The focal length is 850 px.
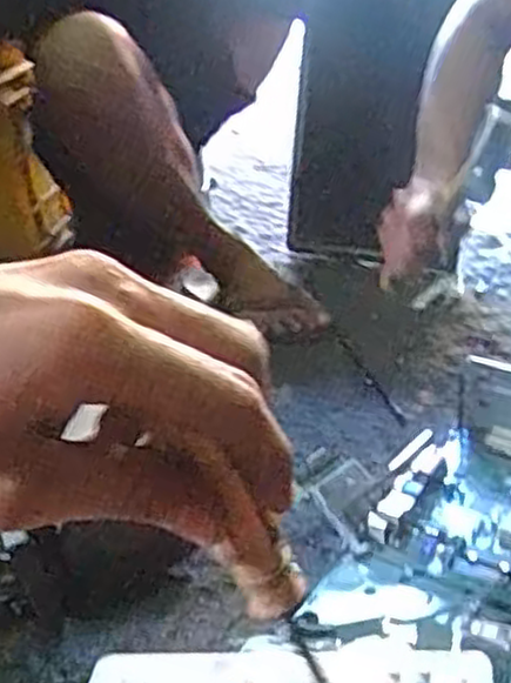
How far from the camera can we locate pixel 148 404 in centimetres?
24.3

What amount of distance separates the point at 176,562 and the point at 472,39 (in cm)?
73.1

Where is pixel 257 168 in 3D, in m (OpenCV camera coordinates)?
(0.013, -0.370, 1.941)

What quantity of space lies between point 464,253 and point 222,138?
0.91 metres

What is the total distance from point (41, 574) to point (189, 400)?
0.66m

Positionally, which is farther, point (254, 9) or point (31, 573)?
point (254, 9)

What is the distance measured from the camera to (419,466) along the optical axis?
0.89 metres

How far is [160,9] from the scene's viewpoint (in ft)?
5.07

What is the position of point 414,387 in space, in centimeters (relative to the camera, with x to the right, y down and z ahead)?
(21.1, 6.3, 110.4)

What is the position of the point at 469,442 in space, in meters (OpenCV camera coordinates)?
(0.253, 0.120, 0.971)

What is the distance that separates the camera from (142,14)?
158.5 centimetres

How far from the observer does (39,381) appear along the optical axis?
0.23 metres

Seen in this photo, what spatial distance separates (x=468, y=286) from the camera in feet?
4.49

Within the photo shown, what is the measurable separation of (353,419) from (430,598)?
0.34 metres

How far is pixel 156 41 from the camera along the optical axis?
1.60 meters

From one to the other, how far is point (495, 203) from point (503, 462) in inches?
28.06

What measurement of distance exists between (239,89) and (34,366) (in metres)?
1.36

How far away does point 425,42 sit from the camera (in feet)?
3.79

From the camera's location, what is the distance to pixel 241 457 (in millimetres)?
261
